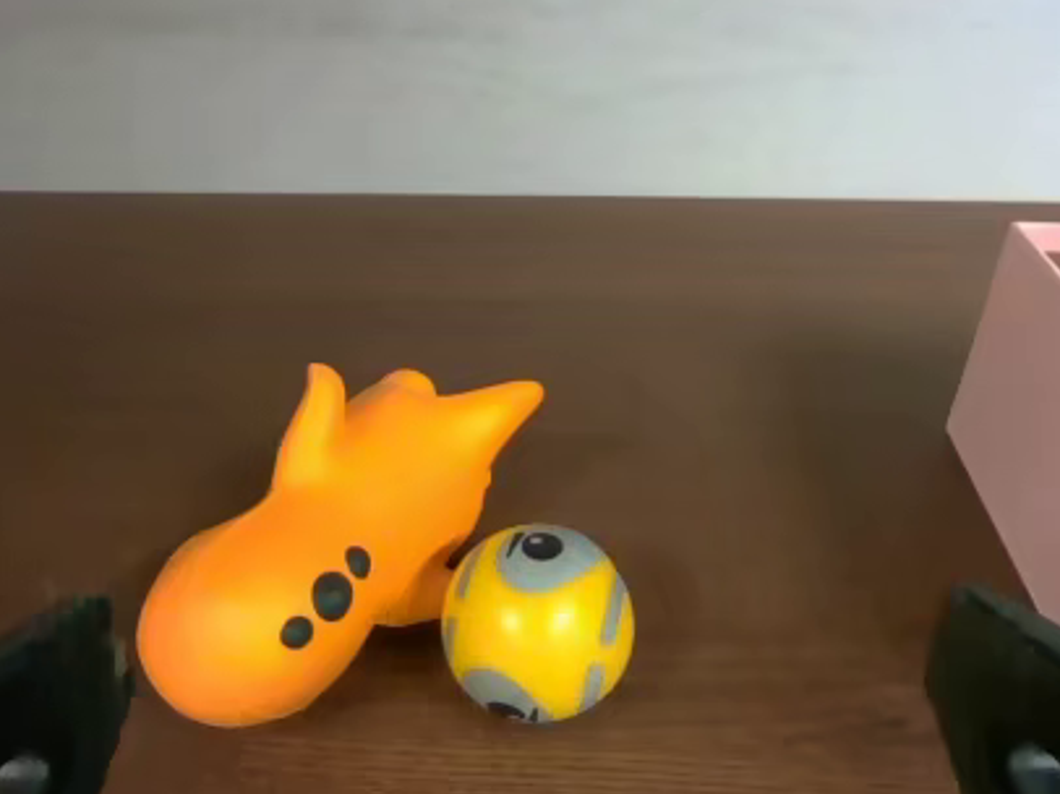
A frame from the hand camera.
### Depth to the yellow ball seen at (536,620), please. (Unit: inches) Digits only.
9.4

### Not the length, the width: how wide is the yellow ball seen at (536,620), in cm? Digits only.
5.7

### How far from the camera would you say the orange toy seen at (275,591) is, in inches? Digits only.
9.3

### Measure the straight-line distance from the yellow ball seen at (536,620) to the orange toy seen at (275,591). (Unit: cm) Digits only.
7.3

